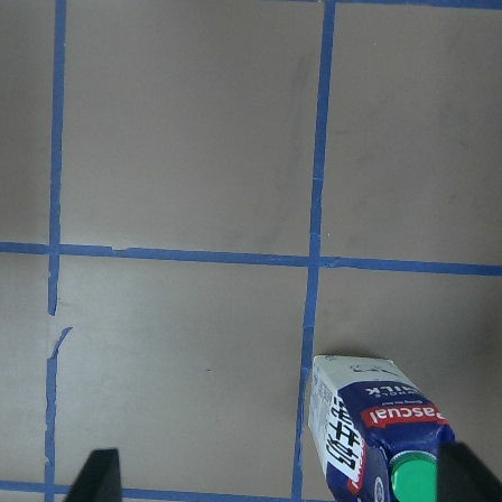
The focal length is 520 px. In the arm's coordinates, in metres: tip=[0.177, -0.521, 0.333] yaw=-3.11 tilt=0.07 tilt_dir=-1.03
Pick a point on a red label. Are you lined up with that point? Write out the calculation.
Red label: at (377, 417)
Where the gripper would land: (262, 317)
Offset right in the image ≈ 0.070 m
Offset up in the image ≈ -0.043 m
Image right, in the arm's axes = (cos(yaw), sin(yaw)) = (cos(-3.11), sin(-3.11)) = (-1.000, -0.032)
Image up, in the arm's axes = (-sin(yaw), cos(yaw)) = (0.032, -1.000)
Move = offset right * image right + offset up * image up = 0.070 * (-1.000, -0.032) + (-0.043) * (0.032, -1.000) = (-0.071, 0.041) m
Goal = tip + move = (0.177, -0.521) + (-0.071, 0.041) = (0.106, -0.480) m
Distance to move = sqrt((-0.071)^2 + 0.041^2) = 0.082 m
Lined up (within 0.02 m)? 0.082 >= 0.02, so no
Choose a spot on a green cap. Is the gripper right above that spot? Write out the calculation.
Green cap: at (411, 467)
Where the gripper would land: (262, 317)
Offset right in the image ≈ 0.085 m
Offset up in the image ≈ -0.066 m
Image right, in the arm's axes = (cos(yaw), sin(yaw)) = (cos(-3.11), sin(-3.11)) = (-1.000, -0.032)
Image up, in the arm's axes = (-sin(yaw), cos(yaw)) = (0.032, -1.000)
Move = offset right * image right + offset up * image up = 0.085 * (-1.000, -0.032) + (-0.066) * (0.032, -1.000) = (-0.087, 0.063) m
Goal = tip + move = (0.177, -0.521) + (-0.087, 0.063) = (0.090, -0.458) m
Distance to move = sqrt((-0.087)^2 + 0.063^2) = 0.107 m
Lined up (within 0.02 m)? 0.107 >= 0.02, so no
